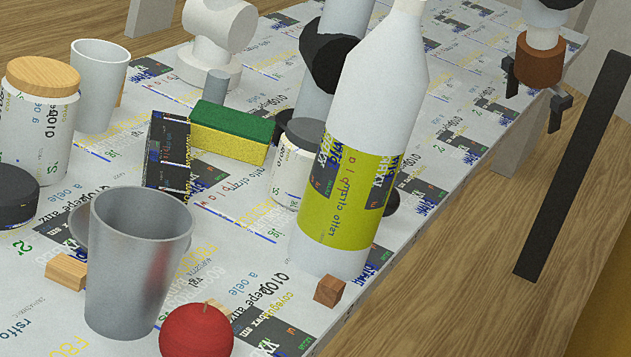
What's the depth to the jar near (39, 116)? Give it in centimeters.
Approximately 97.6cm.
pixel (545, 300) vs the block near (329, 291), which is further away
The more distant is pixel (545, 300).
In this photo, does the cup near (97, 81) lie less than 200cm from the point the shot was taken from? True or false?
True.
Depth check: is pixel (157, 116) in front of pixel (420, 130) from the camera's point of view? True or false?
True.
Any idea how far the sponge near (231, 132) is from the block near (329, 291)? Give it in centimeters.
approx 31.4cm
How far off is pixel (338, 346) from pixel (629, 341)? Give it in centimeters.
It's about 130.0cm.
